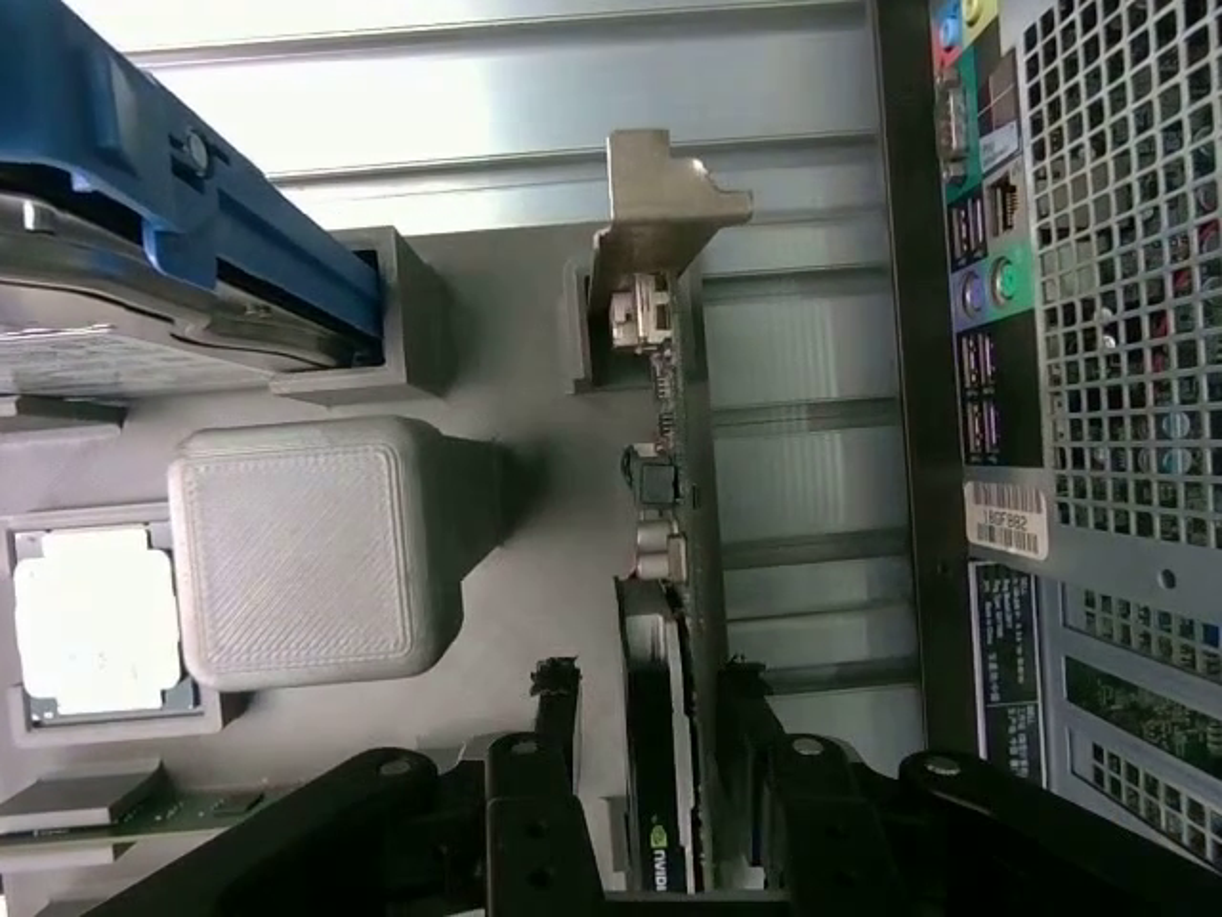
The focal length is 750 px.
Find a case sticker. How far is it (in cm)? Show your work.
Pixel: (1005, 518)
Endpoints: (1008, 480), (1008, 553)
Span in pixels = 553 - 480 = 73 px
Physical span ≈ 1.9 cm
Depth = focal length × physical span / span in pixels = 750 × 1.9 / 73 = 19.5 cm
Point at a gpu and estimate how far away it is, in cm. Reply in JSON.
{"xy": [659, 765], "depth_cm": 14.6}
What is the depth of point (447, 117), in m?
0.22
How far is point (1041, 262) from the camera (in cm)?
16.8
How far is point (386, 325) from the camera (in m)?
0.18
